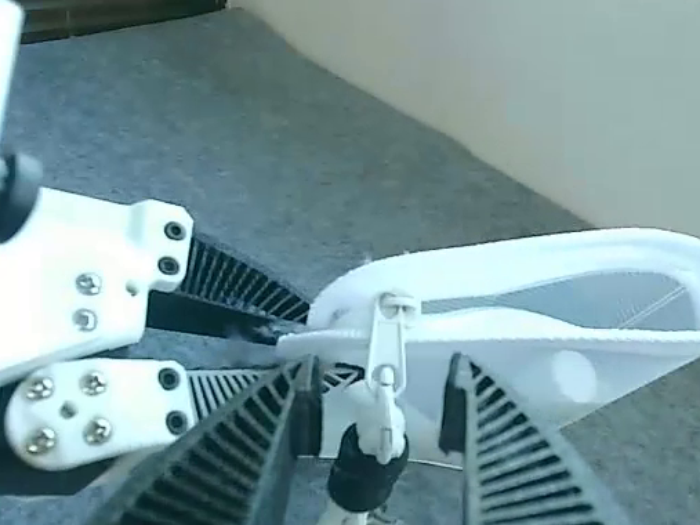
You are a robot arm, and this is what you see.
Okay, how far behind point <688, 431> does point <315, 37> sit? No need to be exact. 30 centimetres
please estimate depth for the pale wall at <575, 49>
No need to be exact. 48 centimetres
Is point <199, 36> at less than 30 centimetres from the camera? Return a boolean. False
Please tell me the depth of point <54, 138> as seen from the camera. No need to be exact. 49 centimetres
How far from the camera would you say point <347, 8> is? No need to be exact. 63 centimetres
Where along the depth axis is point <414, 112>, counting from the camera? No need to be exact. 62 centimetres
